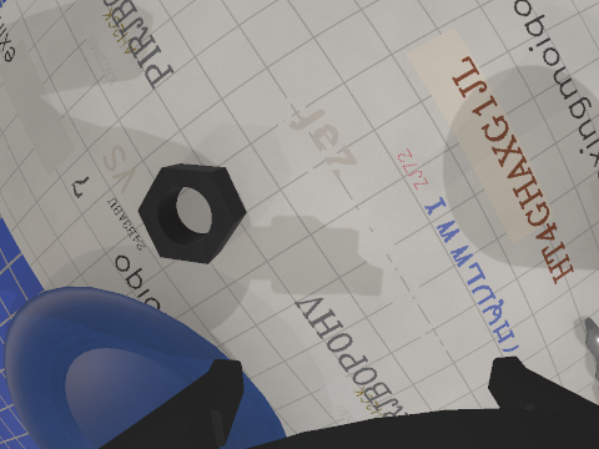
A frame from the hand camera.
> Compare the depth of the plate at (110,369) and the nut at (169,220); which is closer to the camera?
nut
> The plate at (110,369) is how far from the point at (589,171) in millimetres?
230
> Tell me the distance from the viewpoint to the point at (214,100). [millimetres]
141
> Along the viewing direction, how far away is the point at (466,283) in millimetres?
146
